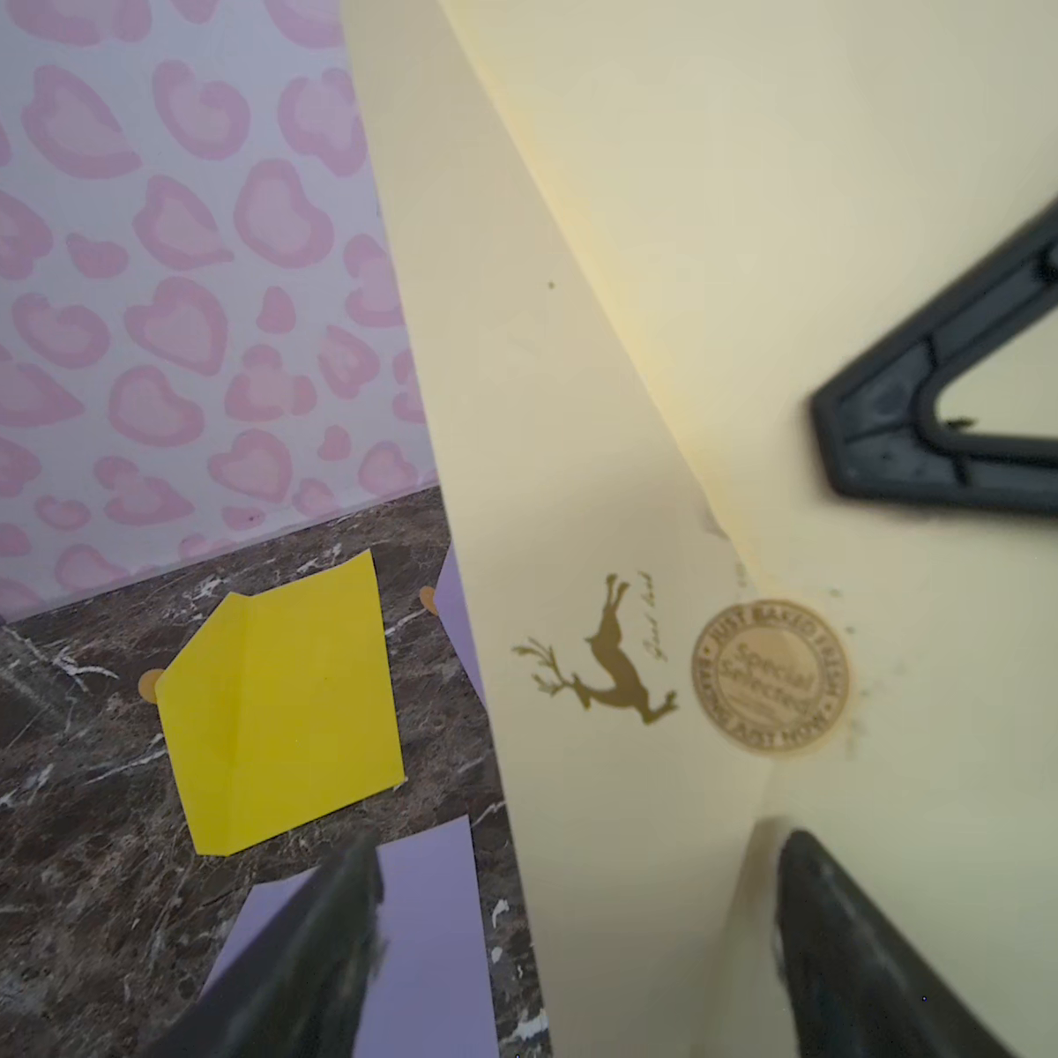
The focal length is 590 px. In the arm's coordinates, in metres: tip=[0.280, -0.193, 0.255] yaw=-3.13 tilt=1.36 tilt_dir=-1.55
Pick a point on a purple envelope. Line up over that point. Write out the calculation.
Purple envelope: at (429, 989)
Where the gripper would land: (580, 899)
Gap right in the image ≈ -0.093 m
Gap up in the image ≈ 0.054 m (measured parallel to the ground, though from here the point appears below the landing spot)
Image right, in the arm's axes = (cos(yaw), sin(yaw)) = (cos(-3.13), sin(-3.13)) = (-1.000, -0.012)
Image up, in the arm's axes = (-sin(yaw), cos(yaw)) = (0.012, -1.000)
Move = gap right * image right + gap up * image up = -0.093 * (-1.000, -0.012) + 0.054 * (0.012, -1.000) = (0.094, -0.053) m
Target = tip + move = (0.280, -0.193) + (0.094, -0.053) = (0.374, -0.246) m
Length of the move = sqrt(0.094^2 + (-0.053)^2) = 0.108 m
Lined up before the move (within 0.02 m)? 0.108 >= 0.02, so no
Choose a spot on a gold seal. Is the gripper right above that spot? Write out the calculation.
Gold seal: at (771, 666)
Where the gripper would land: (580, 899)
Gap right in the image ≈ 0.033 m
Gap up in the image ≈ 0.015 m
Image right, in the arm's axes = (cos(yaw), sin(yaw)) = (cos(-3.13), sin(-3.13)) = (-1.000, -0.012)
Image up, in the arm's axes = (-sin(yaw), cos(yaw)) = (0.012, -1.000)
Move = gap right * image right + gap up * image up = 0.033 * (-1.000, -0.012) + 0.015 * (0.012, -1.000) = (-0.033, -0.015) m
Target = tip + move = (0.280, -0.193) + (-0.033, -0.015) = (0.247, -0.208) m
Length of the move = sqrt((-0.033)^2 + (-0.015)^2) = 0.036 m
Lined up (within 0.02 m)? 0.036 >= 0.02, so no
